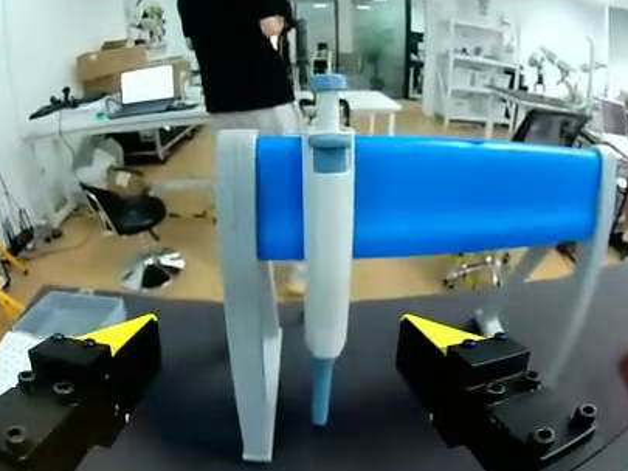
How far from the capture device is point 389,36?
15.541 ft

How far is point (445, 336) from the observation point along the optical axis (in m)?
0.097

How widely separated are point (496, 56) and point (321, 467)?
5016 millimetres

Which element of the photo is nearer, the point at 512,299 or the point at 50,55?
the point at 512,299

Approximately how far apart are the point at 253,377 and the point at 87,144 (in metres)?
3.016

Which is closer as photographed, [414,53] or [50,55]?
[50,55]

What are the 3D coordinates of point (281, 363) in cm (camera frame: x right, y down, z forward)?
(-3.4, 14.7, 35.6)

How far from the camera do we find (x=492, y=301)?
1.213 feet

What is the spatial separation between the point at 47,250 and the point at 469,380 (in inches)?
94.42

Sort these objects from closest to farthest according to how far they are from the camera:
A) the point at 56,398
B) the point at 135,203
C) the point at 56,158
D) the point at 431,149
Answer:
the point at 56,398 → the point at 431,149 → the point at 135,203 → the point at 56,158

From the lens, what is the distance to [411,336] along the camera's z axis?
4.30 inches

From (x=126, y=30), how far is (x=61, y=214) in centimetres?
247.9

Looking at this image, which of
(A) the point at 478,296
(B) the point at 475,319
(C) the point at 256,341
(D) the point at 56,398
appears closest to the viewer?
(D) the point at 56,398

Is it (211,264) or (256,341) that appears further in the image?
(211,264)

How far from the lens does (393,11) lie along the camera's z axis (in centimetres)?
448.3

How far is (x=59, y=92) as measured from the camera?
198.6 centimetres

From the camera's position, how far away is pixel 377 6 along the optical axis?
445.5 cm

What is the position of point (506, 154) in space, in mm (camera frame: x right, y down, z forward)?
(123, -47, 178)

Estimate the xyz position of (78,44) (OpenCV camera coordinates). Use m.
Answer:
(-2.159, -1.744, 2.080)

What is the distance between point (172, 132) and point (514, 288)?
3.330 meters

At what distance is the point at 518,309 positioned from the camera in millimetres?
410

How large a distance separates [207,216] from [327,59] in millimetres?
1285

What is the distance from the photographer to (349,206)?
0.498ft
